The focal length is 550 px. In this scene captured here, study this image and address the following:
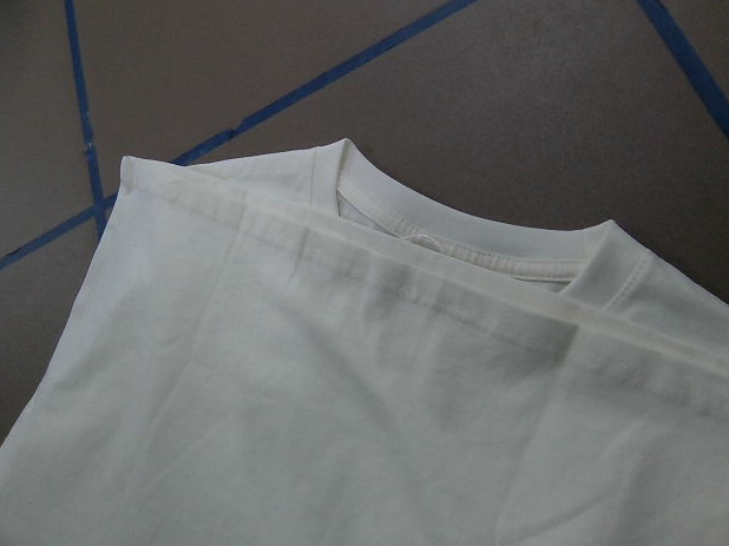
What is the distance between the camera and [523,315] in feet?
0.93

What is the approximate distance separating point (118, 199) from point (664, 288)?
36.7cm

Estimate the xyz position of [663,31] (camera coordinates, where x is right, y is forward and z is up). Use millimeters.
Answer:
(161, 292, 130)

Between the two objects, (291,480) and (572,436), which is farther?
(291,480)

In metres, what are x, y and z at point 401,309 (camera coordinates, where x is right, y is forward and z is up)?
(0.021, 0.309, -0.021)

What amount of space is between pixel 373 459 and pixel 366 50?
256mm

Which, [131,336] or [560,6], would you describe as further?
[131,336]

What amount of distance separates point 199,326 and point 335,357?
0.10 metres

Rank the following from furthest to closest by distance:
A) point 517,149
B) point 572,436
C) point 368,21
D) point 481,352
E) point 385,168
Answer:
point 368,21, point 385,168, point 517,149, point 481,352, point 572,436

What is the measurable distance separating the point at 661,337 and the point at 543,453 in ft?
0.26

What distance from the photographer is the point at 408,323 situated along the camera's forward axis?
0.31 m

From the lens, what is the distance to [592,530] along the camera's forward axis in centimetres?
25.0

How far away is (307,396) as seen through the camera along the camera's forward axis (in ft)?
1.05

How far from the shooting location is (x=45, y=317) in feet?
1.35

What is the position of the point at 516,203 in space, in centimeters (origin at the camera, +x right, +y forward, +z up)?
(8.3, 30.0, 3.8)

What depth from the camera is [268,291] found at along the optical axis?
0.34 m

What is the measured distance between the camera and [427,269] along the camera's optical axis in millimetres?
307

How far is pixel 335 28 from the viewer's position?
371 mm

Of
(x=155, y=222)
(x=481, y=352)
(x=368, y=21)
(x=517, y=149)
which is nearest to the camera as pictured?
(x=481, y=352)

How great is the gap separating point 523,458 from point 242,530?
163 millimetres

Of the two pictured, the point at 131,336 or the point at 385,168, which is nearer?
the point at 385,168

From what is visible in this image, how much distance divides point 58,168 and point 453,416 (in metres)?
0.38

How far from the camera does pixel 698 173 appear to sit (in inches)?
10.64
